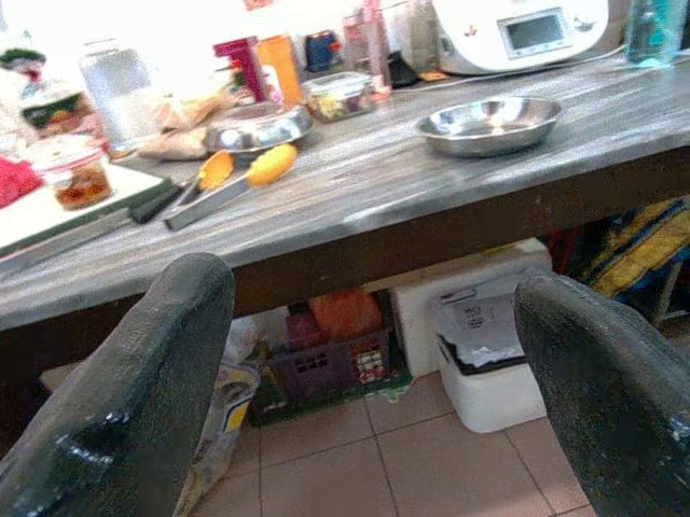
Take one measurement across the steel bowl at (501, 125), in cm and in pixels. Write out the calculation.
Actual size ≈ 14.9 cm
Edges: (427, 140), (559, 114)
Apparent size = √((559 - 427)² + (140 - 114)²) = 135 px
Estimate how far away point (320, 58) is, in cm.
91.6
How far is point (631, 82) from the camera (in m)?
0.60
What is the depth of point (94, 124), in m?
0.84
